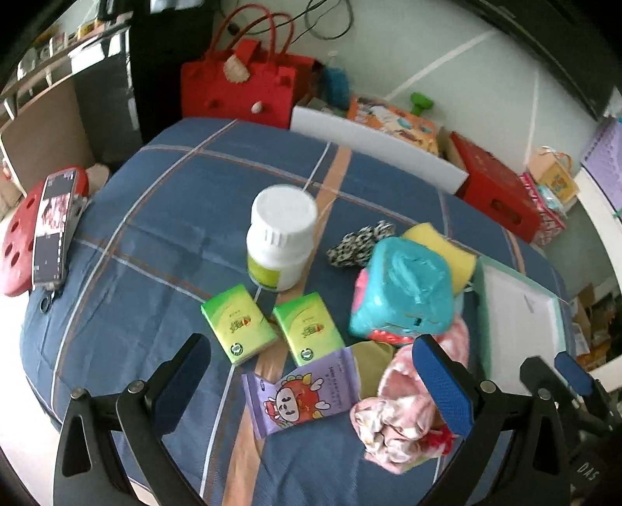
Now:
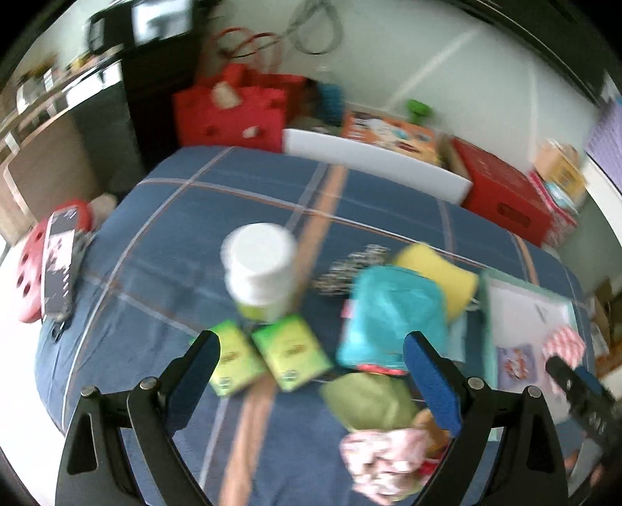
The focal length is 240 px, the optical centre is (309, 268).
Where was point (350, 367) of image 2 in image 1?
[363, 336]
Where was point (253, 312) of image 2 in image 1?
[267, 276]
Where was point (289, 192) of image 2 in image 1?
[299, 167]
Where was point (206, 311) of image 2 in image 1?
[213, 277]
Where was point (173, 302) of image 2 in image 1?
[177, 268]
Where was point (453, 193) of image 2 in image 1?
[450, 184]
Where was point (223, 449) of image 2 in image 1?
[231, 422]
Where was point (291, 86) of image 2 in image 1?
[301, 66]
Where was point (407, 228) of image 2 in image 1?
[410, 211]
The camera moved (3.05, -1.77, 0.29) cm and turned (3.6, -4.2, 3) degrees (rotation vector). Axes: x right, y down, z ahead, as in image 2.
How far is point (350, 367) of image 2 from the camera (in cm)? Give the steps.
Match in image 1: (363, 336)
Lens distortion: too large to triangulate
Estimated depth: about 21.3 cm
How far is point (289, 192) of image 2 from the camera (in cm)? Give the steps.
Match in image 1: (299, 167)
Lens distortion: too large to triangulate
Estimated depth: about 35.8 cm
